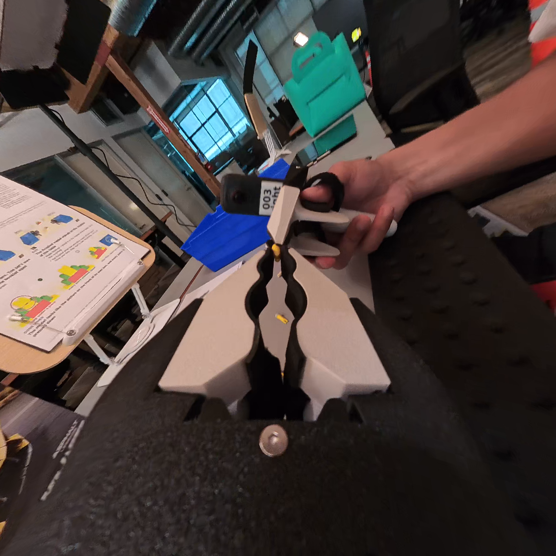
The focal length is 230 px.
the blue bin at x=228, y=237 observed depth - 53.6 cm
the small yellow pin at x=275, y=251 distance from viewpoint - 14.1 cm
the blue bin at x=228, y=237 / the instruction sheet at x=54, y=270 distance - 34.2 cm
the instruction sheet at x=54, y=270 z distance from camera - 45.4 cm
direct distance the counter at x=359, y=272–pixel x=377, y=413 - 23.9 cm
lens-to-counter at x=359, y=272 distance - 28.2 cm
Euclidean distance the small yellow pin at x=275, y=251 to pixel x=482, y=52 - 437.4 cm
